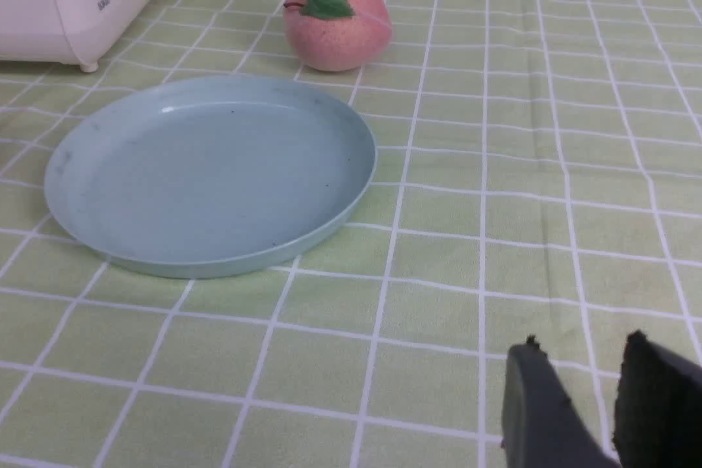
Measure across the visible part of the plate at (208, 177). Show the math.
Actual span: about 18.3 cm
Edge pixels: (45, 193), (376, 160)
Apparent span = sqrt((376 - 45)^2 + (193 - 160)^2) = 333 px
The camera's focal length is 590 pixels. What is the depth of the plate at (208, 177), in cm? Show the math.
Depth = focal length * actual span / apparent span = 590 * 18.3 / 333 = 32.4 cm
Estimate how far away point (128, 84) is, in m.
0.443
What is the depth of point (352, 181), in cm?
34.3
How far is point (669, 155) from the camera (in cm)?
37.0
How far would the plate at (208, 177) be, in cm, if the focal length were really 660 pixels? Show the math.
Depth = focal length * actual span / apparent span = 660 * 18.3 / 333 = 36.3 cm
